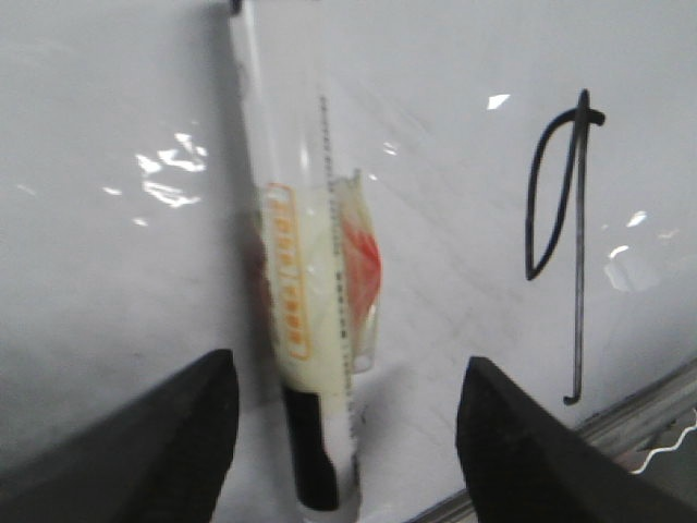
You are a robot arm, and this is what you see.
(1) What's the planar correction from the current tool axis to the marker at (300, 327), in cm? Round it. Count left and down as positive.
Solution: [+1, -2]
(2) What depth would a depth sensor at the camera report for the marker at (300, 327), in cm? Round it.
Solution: 10
